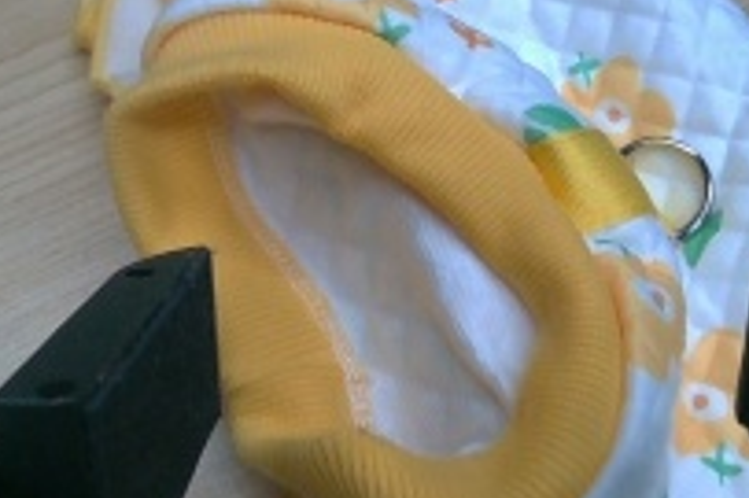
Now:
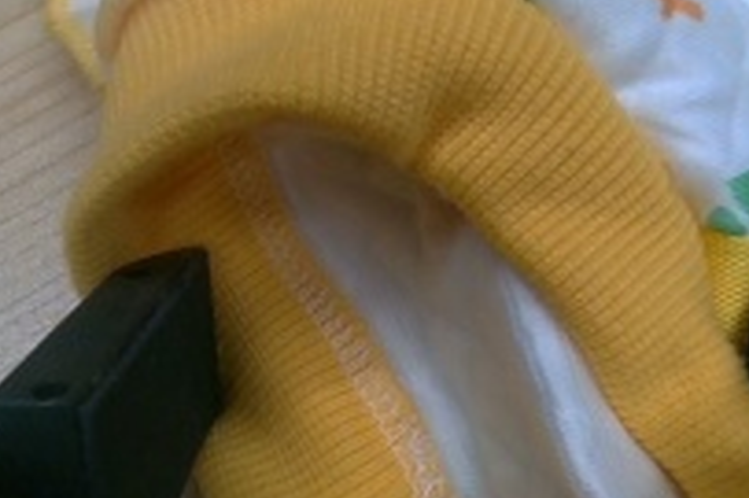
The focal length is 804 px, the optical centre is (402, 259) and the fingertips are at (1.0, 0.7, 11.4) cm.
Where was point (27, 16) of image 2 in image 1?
[69, 82]
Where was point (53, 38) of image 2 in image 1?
[91, 93]
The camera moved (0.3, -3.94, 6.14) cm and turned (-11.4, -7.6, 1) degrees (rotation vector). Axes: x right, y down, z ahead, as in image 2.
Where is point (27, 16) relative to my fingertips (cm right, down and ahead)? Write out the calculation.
In image 1: (69, 82)
Lens distortion: small
With the camera's turn undone = (69, 82) rotated by (11.4, 7.6, -1) degrees = (167, -78)
Parallax in x = 167 - 27 = 140 px
Pixels from centre = 167 - 402 = -235 px
Depth = (focal length * move right - pixels from centre * move ahead) / parallax = (804 * 0.3 - (-235) * 6.14) / 140 = (241.2 - (-1442.9)) / 140 = 1684.1 / 140 = 12.0 cm
Right of the camera = (x - centre x) * depth / focal length = (27 - 402) * 12.0 / 804 = -5.6 cm
Down from the camera = (y - centre y) * depth / focal length = (16 - 259) * 12.0 / 804 = -3.6 cm
From the fingertips = (right, down, depth) - fingertips = (-5.6, -3.6, 12.0) - (1.0, 0.7, 11.4) = (-6.6, -4.3, 0.6) cm
Between the fingers? no
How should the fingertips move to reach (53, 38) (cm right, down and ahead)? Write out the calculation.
In image 1: (91, 93)
Lens distortion: small
With the camera's turn undone = (91, 93) rotated by (11.4, 7.6, -1) degrees = (189, -67)
Parallax in x = 189 - 53 = 136 px
Pixels from centre = 189 - 402 = -213 px
Depth = (focal length * move right - pixels from centre * move ahead) / parallax = (804 * 0.3 - (-213) * 6.14) / 136 = (241.2 - (-1307.82)) / 136 = 1549.02 / 136 = 11.4 cm
Right of the camera = (x - centre x) * depth / focal length = (53 - 402) * 11.4 / 804 = -4.9 cm
Down from the camera = (y - centre y) * depth / focal length = (38 - 259) * 11.4 / 804 = -3.1 cm
From the fingertips = (right, down, depth) - fingertips = (-4.9, -3.1, 11.4) - (1.0, 0.7, 11.4) = (-5.9, -3.8, 0.0) cm
Between the fingers? no
